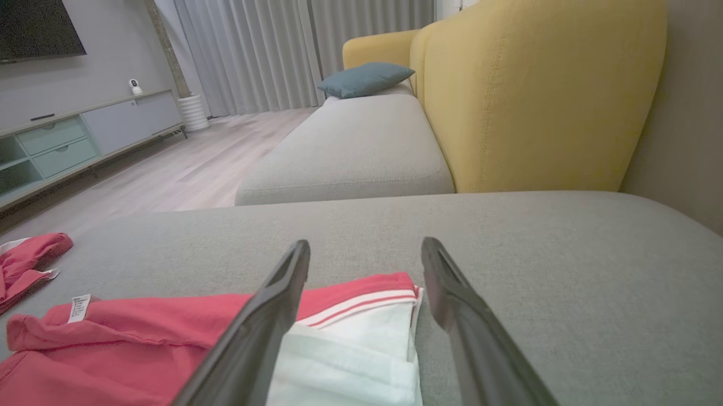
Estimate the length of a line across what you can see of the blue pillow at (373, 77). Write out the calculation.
Physical size ~ 52.0 cm
Edge pixels: (324, 92), (406, 67)
Apparent size = sqrt((406 - 324)**2 + (92 - 67)**2) = 86 px
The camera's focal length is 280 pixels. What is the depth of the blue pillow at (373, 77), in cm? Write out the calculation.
Depth = focal length * physical size / apparent size = 280 * 52.0 / 86 = 169.3 cm
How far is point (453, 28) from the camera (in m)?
0.752
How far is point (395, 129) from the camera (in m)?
0.899
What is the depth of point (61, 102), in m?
2.061
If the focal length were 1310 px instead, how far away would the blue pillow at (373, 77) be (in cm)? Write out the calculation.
Depth = focal length * physical size / apparent size = 1310 * 52.0 / 86 = 792.1 cm
